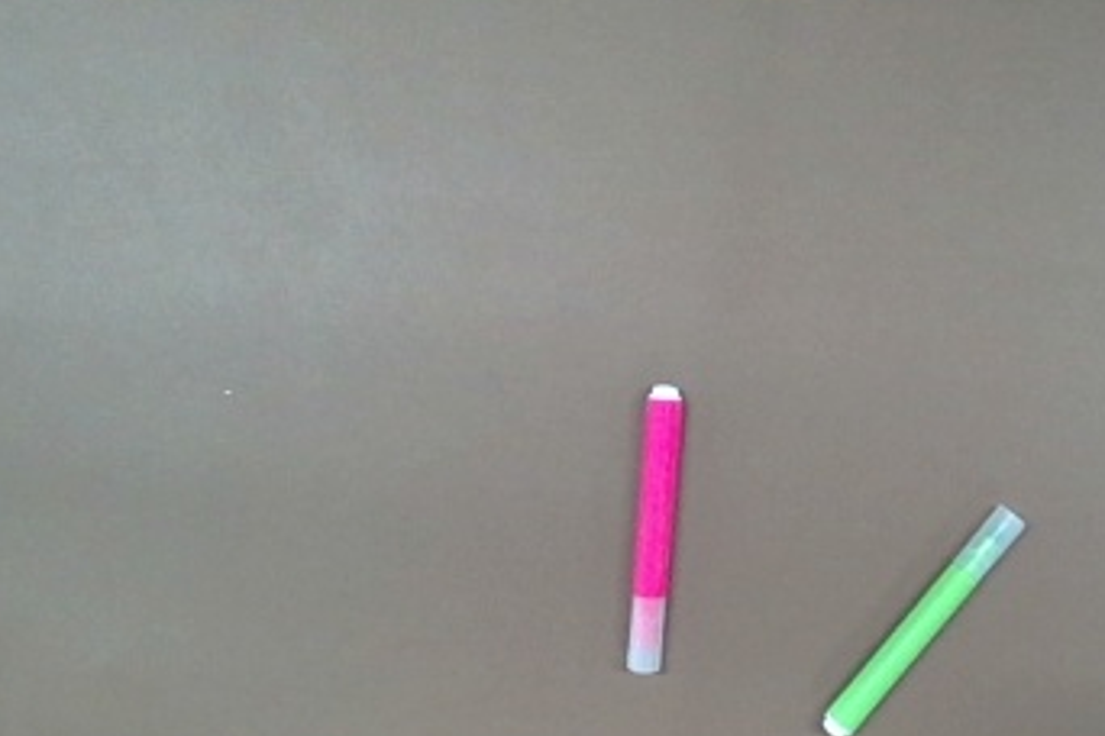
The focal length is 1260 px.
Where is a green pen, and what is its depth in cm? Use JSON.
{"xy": [957, 582], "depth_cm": 57.9}
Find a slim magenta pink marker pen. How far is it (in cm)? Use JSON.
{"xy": [663, 405], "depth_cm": 57.3}
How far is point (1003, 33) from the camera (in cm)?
56.0
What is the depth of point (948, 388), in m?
0.578
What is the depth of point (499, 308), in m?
0.579
